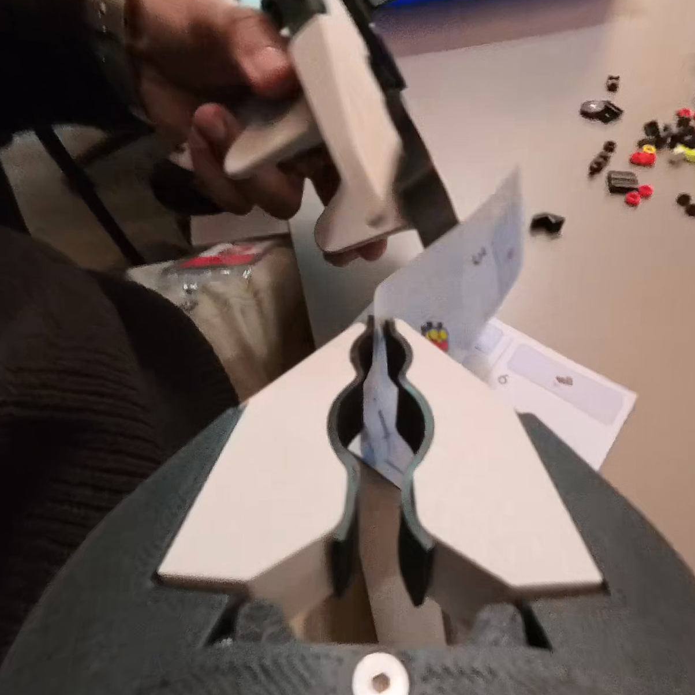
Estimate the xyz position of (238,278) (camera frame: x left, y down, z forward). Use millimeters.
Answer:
(75, -48, 338)

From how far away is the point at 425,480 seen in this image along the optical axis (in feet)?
0.254

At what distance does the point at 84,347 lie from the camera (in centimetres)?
18.9

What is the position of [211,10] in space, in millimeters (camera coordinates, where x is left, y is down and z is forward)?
(54, -136, 199)

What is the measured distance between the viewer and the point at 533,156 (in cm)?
30.8

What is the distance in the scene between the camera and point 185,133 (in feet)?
0.792

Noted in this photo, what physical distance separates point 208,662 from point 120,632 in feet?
0.049

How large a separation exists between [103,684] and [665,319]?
0.271 m

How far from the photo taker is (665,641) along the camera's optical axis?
5.3cm

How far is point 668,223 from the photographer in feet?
0.879

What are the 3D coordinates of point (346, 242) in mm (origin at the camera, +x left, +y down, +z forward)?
(-1, -43, 193)

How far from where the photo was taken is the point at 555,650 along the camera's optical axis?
0.176ft

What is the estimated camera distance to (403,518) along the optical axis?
0.246 ft

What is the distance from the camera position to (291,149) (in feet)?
0.493

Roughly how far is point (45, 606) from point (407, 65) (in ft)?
1.360
